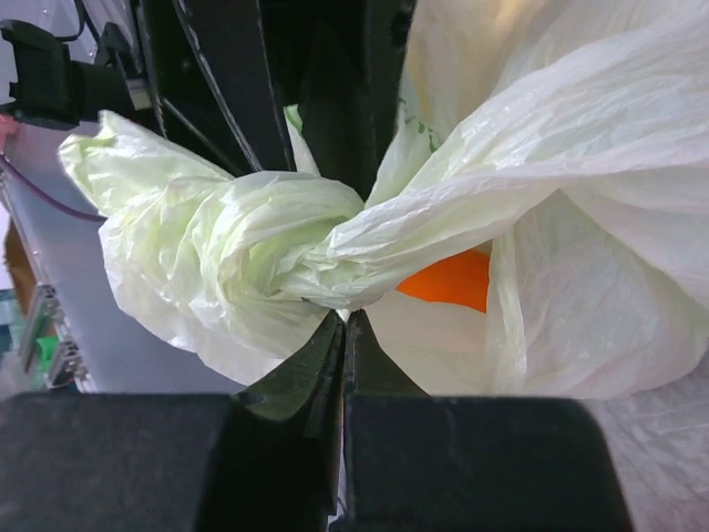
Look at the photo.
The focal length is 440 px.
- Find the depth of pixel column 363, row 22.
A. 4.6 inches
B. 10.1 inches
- A
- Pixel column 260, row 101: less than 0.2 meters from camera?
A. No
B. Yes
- B
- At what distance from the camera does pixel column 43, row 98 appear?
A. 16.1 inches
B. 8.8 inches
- A
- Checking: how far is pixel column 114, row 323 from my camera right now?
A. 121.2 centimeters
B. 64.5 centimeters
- B
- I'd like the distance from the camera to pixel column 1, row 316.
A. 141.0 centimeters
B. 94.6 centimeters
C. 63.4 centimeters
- A
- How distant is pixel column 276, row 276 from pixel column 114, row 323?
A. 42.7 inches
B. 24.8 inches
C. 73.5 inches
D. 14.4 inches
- B
